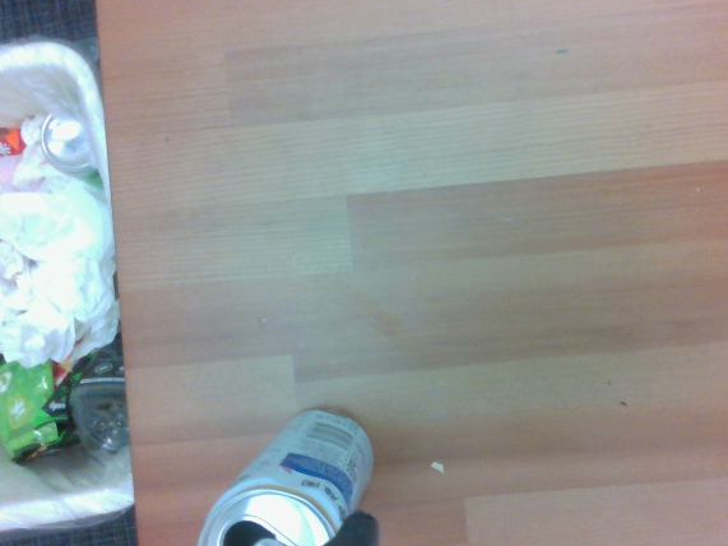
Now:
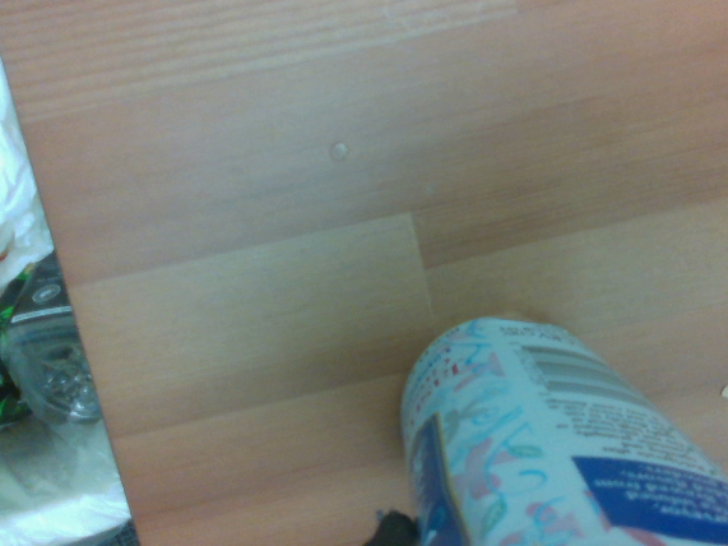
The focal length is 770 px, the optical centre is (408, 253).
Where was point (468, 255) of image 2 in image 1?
[316, 379]
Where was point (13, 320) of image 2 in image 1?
[81, 382]
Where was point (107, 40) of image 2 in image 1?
[165, 259]
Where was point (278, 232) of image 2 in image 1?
[227, 356]
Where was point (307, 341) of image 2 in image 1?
[233, 410]
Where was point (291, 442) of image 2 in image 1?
[217, 460]
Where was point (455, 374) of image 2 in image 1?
[283, 430]
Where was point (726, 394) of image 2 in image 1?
[433, 466]
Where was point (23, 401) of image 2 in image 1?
[76, 433]
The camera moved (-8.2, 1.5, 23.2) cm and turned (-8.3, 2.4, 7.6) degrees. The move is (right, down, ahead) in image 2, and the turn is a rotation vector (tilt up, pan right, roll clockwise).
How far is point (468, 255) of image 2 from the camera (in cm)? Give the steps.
Match in image 1: (316, 379)
Lens distortion: small
Corrected for the turn = (316, 379) rotated by (8.3, -2.4, -7.6) degrees = (295, 280)
Disparity in x = 295 - 468 = -173 px
Pixels from centre = 295 - 408 = -113 px
Depth = (focal length × move right - pixels from centre × move ahead) / disparity = (770 × (-8.2) - (-113) × 23.2) / (-173) = (-6314 - (-2621.6)) / (-173) = -3692.4 / (-173) = 21.3 cm
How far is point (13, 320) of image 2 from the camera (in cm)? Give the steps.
Match in image 1: (81, 382)
Lens distortion: small
Corrected for the turn = (81, 382) rotated by (8.3, -2.4, -7.6) degrees = (61, 315)
Disparity in x = 61 - 13 = 48 px
Pixels from centre = 61 - 408 = -347 px
Depth = (focal length × move right - pixels from centre × move ahead) / disparity = (770 × (-8.2) - (-347) × 23.2) / 48 = (-6314 - (-8050.4)) / 48 = 1736.4 / 48 = 36.2 cm
